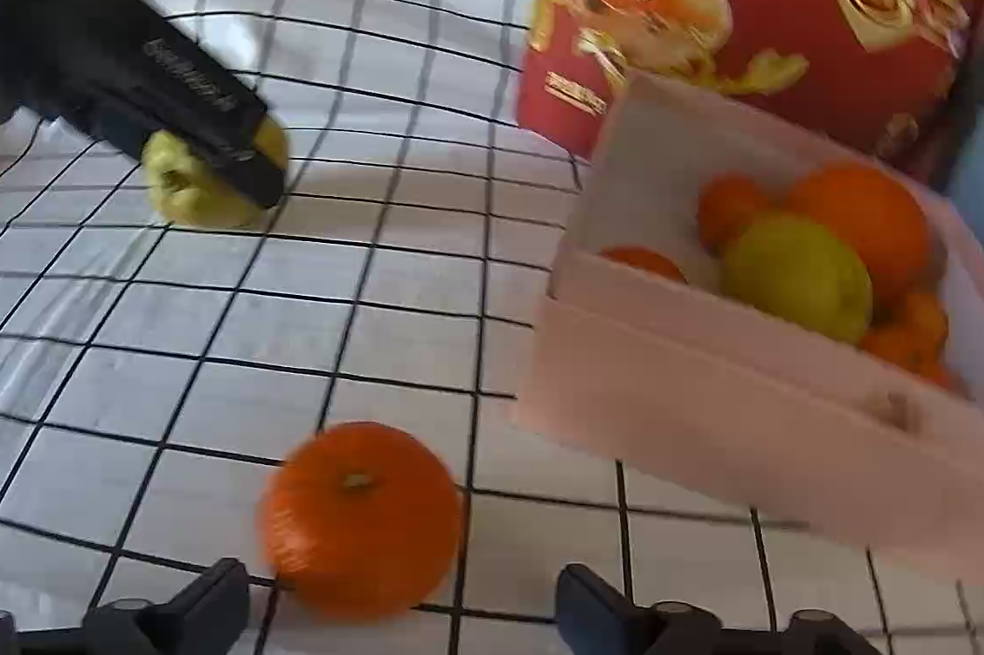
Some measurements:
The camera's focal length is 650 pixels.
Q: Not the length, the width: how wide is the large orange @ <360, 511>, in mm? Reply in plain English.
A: 44 mm, roughly.
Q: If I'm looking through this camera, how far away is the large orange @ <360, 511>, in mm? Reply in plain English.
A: I'd say 136 mm.
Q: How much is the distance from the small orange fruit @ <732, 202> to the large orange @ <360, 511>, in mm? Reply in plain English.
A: Roughly 232 mm in a straight line.
